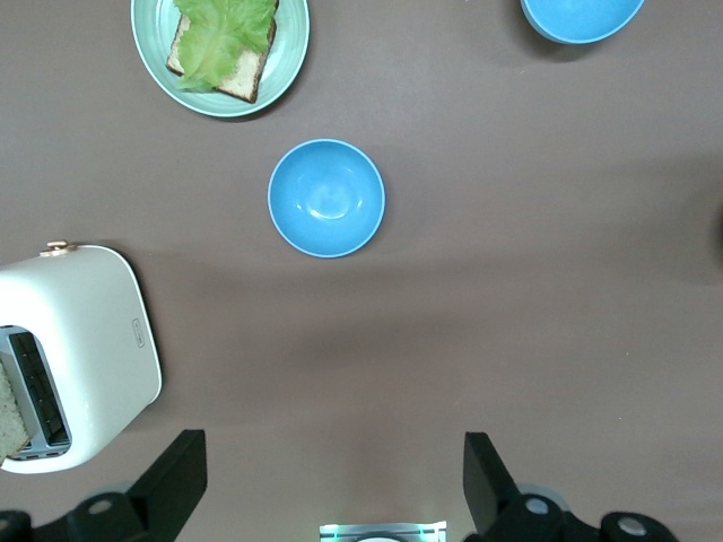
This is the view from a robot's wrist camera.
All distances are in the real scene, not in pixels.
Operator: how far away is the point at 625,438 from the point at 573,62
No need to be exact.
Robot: 20 inches
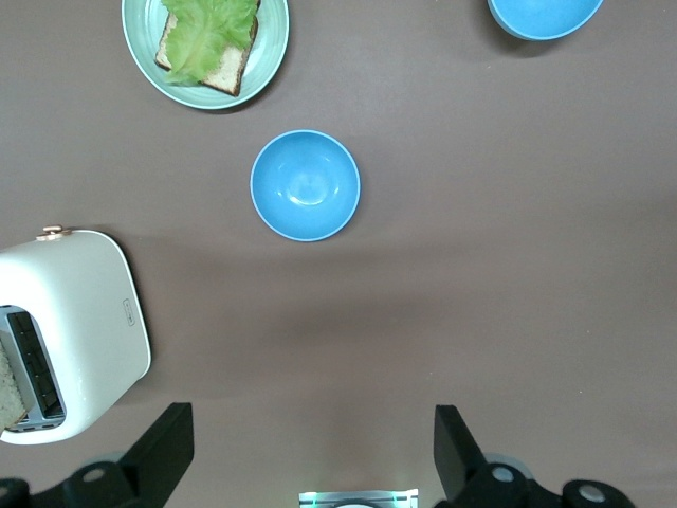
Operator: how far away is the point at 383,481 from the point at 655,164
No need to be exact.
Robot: 24 inches
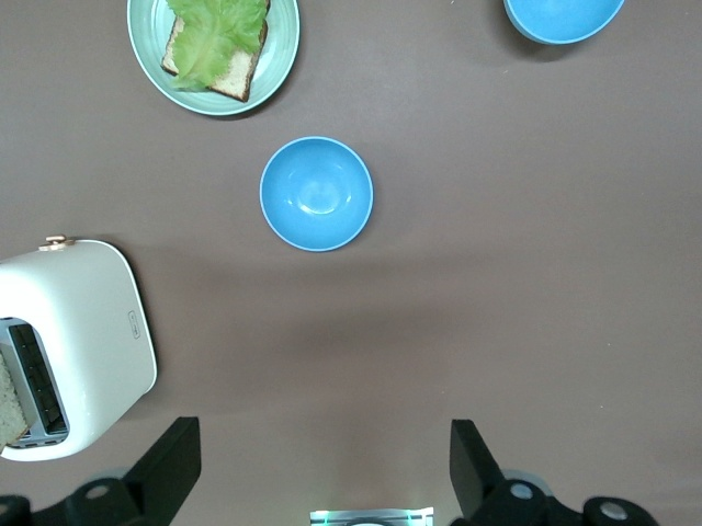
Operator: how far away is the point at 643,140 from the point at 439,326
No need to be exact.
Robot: 14 inches
